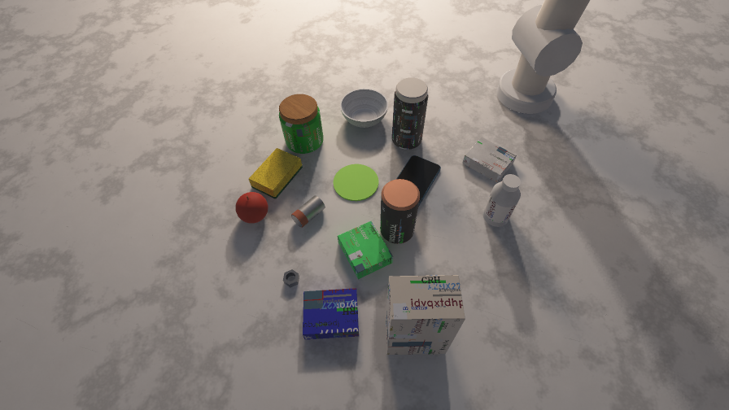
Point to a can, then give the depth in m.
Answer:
(399, 211), 0.677 m

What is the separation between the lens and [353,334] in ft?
2.185

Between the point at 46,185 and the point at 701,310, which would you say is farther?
the point at 46,185

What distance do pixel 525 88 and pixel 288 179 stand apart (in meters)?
0.580

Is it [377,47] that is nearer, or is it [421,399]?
[421,399]

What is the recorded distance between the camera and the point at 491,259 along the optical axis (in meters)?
0.751

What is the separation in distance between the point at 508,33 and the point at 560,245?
2.229 ft

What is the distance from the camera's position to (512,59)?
1.083m

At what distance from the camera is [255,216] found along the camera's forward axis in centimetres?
76.9

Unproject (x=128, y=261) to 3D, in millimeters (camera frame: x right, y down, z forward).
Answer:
(-441, 106, 761)

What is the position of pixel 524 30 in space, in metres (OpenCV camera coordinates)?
(0.340, -0.371, 0.865)

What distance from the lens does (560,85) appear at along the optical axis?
3.349ft

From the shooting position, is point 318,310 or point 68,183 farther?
point 68,183

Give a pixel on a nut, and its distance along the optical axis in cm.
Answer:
(290,274), 73.4 cm

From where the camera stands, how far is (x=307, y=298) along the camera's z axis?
0.687 metres

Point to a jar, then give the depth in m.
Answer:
[301, 124], 0.833 m

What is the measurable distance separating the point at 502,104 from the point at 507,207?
36.0cm

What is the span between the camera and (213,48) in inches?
44.57

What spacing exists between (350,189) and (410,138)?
6.78 inches

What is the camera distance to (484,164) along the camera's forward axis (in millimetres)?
845

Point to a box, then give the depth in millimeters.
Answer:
[330, 314], 670 millimeters
